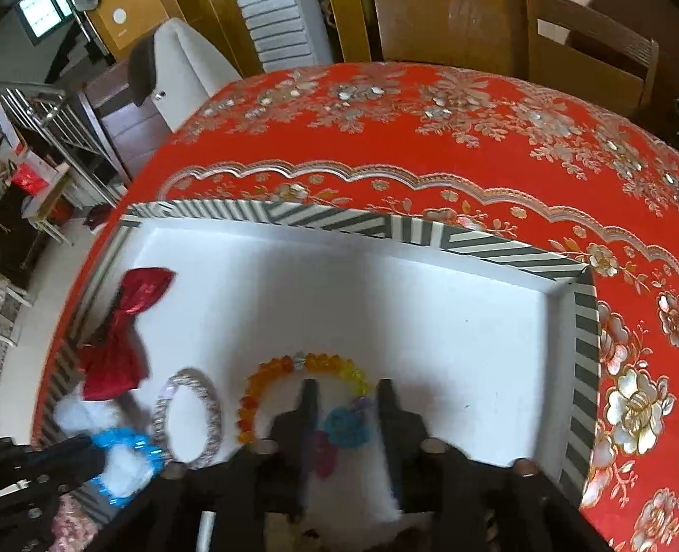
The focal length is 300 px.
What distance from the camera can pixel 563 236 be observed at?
162 mm

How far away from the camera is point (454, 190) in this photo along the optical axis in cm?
19.4

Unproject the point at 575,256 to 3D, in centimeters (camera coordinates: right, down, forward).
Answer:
(15.5, -1.9, 15.4)

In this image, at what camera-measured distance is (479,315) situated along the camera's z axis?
144 millimetres

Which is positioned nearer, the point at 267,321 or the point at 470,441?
the point at 470,441

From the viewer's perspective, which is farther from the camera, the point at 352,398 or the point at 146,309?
the point at 146,309

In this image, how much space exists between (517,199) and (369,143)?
0.414ft

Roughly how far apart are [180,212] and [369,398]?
182 millimetres

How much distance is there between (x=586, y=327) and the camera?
0.340 ft

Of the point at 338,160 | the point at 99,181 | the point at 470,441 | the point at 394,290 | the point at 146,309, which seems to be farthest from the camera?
the point at 99,181

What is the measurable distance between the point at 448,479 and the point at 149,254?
0.844ft

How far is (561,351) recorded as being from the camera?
0.12 m

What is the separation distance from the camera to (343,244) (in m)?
0.17

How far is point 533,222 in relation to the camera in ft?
0.56

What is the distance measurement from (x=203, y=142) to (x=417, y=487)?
0.37 m

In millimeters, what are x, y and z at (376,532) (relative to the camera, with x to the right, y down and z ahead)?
(17, 117, 101)

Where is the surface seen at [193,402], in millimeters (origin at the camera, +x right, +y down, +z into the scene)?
(-86, 71, 149)

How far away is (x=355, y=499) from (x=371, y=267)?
0.12m

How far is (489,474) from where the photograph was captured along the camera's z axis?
0.06m

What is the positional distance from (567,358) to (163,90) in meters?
0.85

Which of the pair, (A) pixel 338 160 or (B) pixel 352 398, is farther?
(A) pixel 338 160

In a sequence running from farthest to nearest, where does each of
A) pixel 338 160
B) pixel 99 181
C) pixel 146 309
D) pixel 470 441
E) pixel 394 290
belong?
pixel 99 181 → pixel 338 160 → pixel 146 309 → pixel 394 290 → pixel 470 441

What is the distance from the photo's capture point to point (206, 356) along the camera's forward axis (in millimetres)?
161
